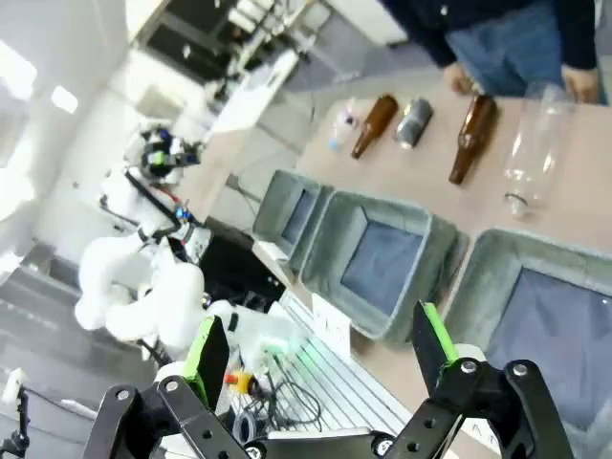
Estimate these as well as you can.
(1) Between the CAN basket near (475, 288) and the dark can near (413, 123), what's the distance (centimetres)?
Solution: They're about 42.8 centimetres apart.
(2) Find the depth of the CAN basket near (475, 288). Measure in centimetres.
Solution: The camera is 44.9 centimetres from the CAN basket near (475, 288).
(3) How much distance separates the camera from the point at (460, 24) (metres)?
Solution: Roughly 0.640 metres.
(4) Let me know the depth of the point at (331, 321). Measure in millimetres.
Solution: 629 millimetres from the camera.
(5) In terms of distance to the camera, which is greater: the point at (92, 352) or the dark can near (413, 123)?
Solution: Probably the point at (92, 352).
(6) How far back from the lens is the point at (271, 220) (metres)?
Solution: It's roughly 1.045 metres from the lens.
